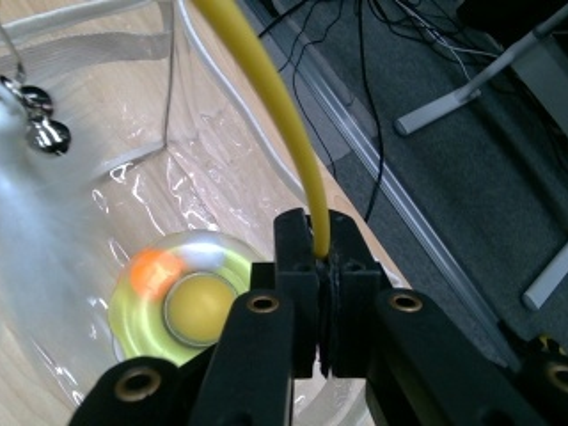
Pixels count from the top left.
Give me the range from the camera to the point at x=66, y=304. Use centimeters. Answer: About 33.8 centimetres.
How far is the point at x=544, y=146 from me, looking through this camera in centimeters? Answer: About 171.1 centimetres.
The point at x=268, y=121 — depth in centimeters? Answer: About 46.8 centimetres.
Check whether the point at x=361, y=116 lies at a greater depth than the point at x=428, y=368. Answer: Yes.
